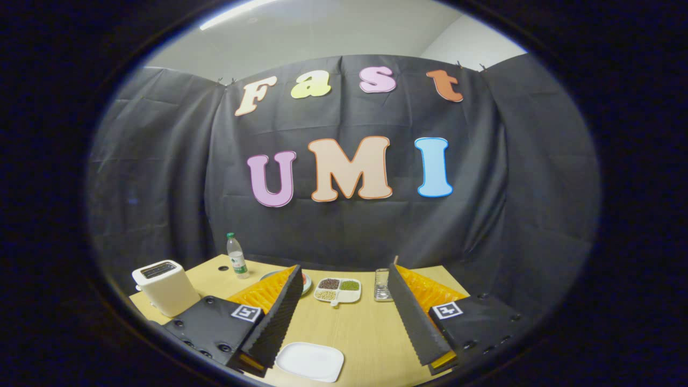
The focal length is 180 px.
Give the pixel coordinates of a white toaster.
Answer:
(165, 286)

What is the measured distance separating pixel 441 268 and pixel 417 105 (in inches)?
33.96

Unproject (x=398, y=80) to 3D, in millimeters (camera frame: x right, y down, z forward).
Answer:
(239, -671, 639)

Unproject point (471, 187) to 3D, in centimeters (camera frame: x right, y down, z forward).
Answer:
(54.1, -6.7, 64.1)

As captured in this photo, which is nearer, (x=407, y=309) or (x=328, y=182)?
(x=407, y=309)

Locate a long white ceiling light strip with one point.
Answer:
(229,14)

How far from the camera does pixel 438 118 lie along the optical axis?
0.643 meters

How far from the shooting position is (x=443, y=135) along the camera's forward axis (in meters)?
0.652

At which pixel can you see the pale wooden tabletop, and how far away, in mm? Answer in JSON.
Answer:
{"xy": [355, 328], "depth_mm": 355}

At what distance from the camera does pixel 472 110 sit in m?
0.597

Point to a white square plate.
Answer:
[310, 361]

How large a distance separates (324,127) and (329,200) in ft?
1.255

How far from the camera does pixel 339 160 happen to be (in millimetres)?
732

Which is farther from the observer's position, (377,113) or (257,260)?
(257,260)

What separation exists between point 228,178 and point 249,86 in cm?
70.9

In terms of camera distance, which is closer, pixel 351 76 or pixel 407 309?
pixel 407 309

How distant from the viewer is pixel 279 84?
731mm

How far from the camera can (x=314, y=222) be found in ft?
2.600

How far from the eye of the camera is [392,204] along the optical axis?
0.728 meters

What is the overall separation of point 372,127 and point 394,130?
9.6cm

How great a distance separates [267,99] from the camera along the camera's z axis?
0.749 metres
